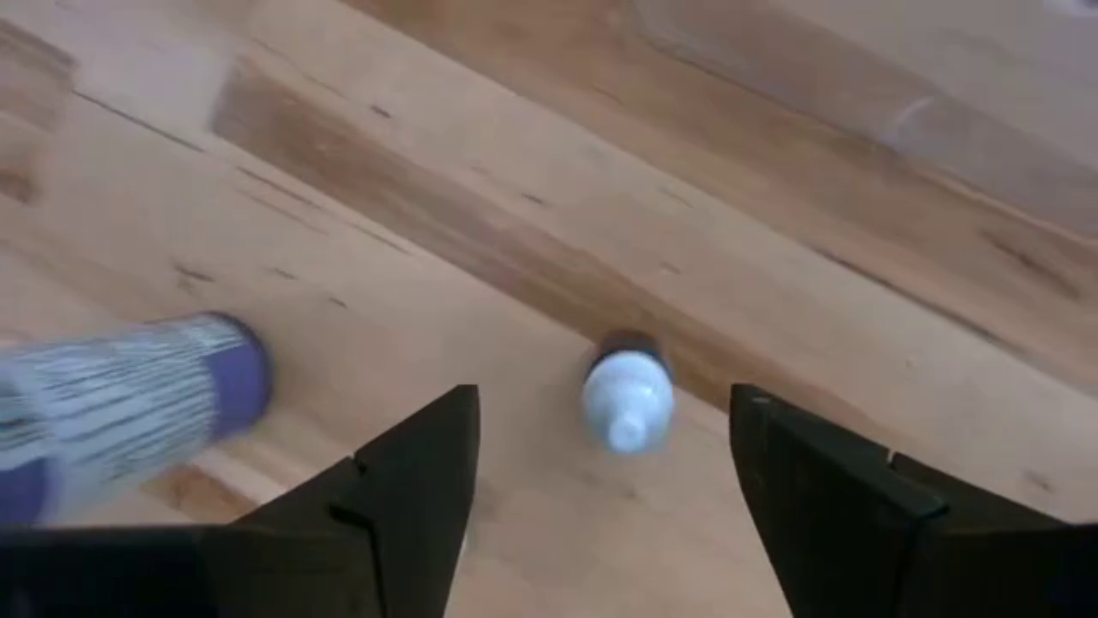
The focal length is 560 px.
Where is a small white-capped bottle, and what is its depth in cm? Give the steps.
Position in the image: (627, 387)
Opposite edges: (584, 393), (673, 393)
Span in the image = 673 - 584 = 89 px
Physical span: about 1.7 cm
Distance = focal length * physical span / span in the image = 560 * 1.7 / 89 = 10.7 cm
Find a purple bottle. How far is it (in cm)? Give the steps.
Position in the image: (120, 402)
Opposite edges: (114, 337), (142, 481)
Span in the image = sqrt((142 - 114)^2 + (481 - 337)^2) = 147 px
Physical span: about 3.1 cm
Distance = focal length * physical span / span in the image = 560 * 3.1 / 147 = 11.8 cm
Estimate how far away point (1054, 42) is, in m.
0.116
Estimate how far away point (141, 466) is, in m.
0.112
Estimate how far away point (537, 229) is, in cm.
13.7
